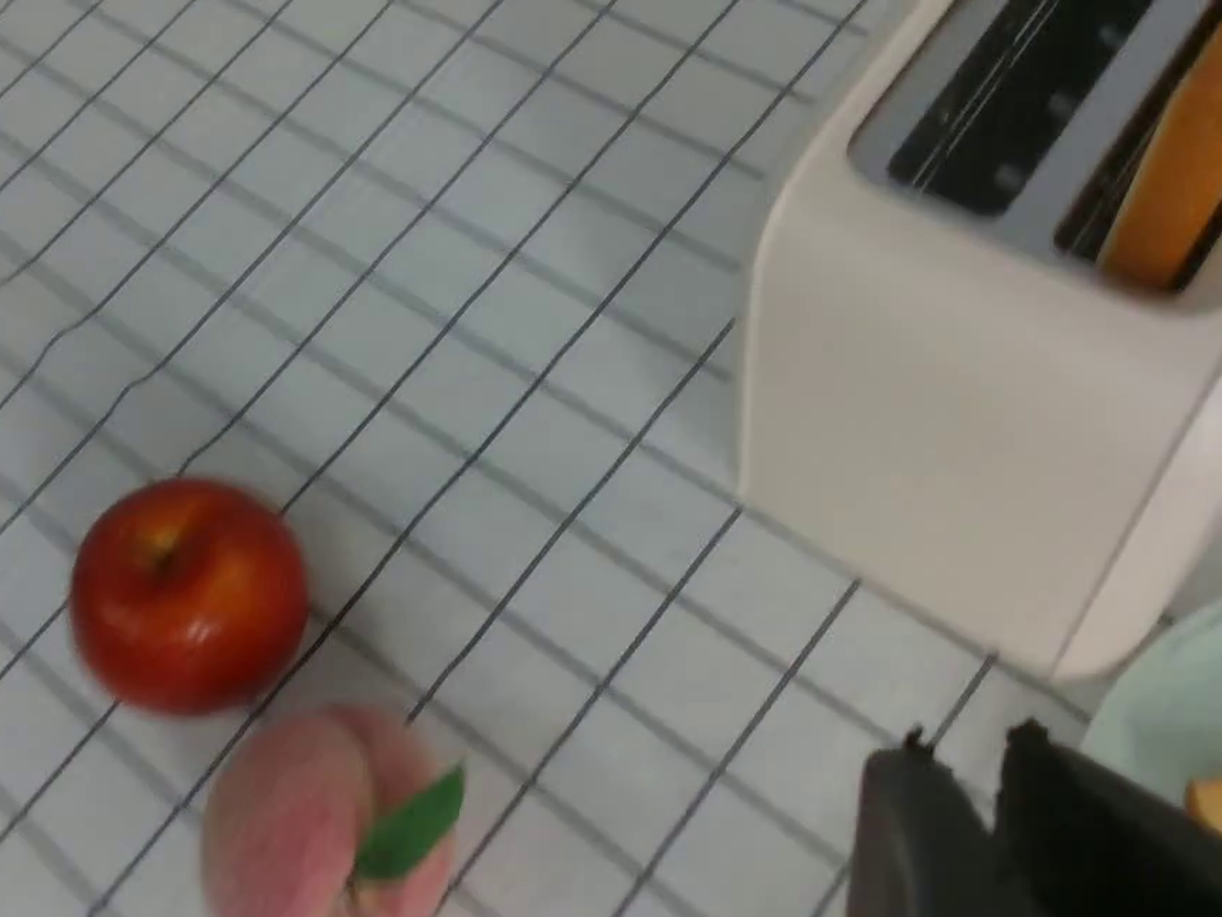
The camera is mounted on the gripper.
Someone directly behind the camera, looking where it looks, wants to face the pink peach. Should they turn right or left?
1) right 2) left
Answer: 2) left
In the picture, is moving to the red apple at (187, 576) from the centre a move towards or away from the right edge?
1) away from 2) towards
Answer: 1) away from
